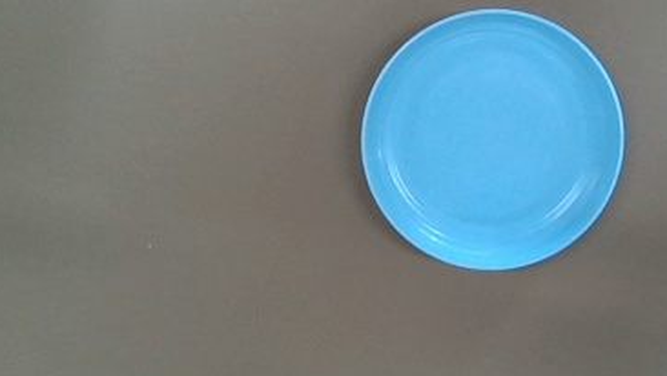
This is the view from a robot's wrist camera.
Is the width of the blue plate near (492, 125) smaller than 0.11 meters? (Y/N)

N.

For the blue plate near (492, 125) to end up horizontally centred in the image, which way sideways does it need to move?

left

